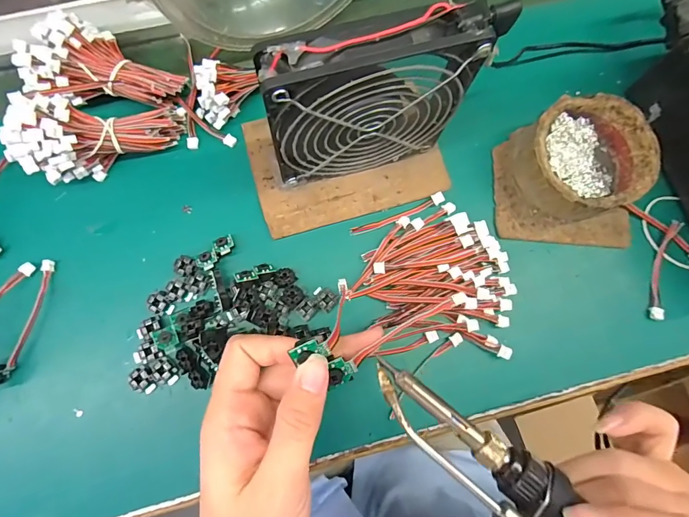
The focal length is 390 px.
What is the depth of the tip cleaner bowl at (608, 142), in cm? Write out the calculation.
Edge pixels: (534, 151), (660, 151)
Physical size ~ 9.2 cm
Size in pixels = 660 - 534 = 126 px
Distance = focal length * physical size / size in pixels = 390 * 9.2 / 126 = 28.5 cm
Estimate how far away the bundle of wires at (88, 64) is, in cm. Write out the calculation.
Edge pixels: (12, 55), (188, 80)
Physical size ~ 13.1 cm
Size in pixels = sqrt((188 - 12)**2 + (80 - 55)**2) = 178 px
Distance = focal length * physical size / size in pixels = 390 * 13.1 / 178 = 28.7 cm
